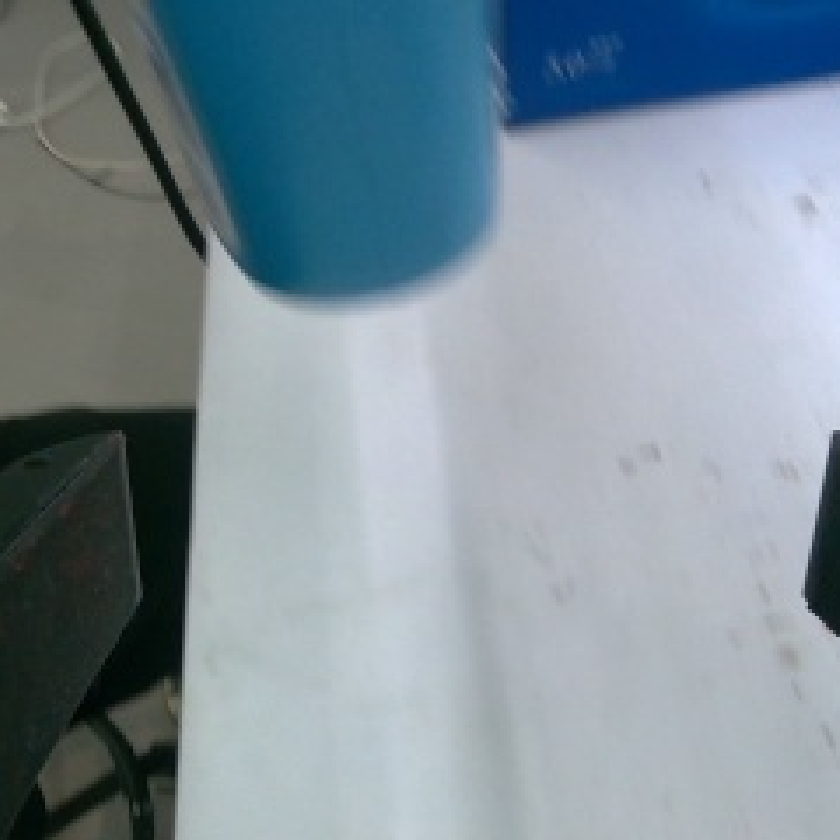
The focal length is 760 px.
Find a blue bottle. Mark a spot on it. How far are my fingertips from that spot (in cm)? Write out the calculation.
Where the fingertips would meet: pixel (461, 463), depth ≈ 11.2 cm
Blue bottle: pixel (334, 92), depth ≈ 7.9 cm
Ahead = object depth - fingertip depth = 7.9 - 11.2 = -3.3 cm
Right of the fingertips ≈ -1.6 cm
Down from the fingertips ≈ -4.1 cm
Straight-line distance = √(ahead² + right² + down²) = √((-3.3)² + (-1.6)² + (-4.1)²) = 5.5 cm
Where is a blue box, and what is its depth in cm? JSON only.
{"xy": [596, 54], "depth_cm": 33.3}
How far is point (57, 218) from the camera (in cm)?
142.0
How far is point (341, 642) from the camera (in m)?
0.242
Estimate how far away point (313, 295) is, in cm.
9.9
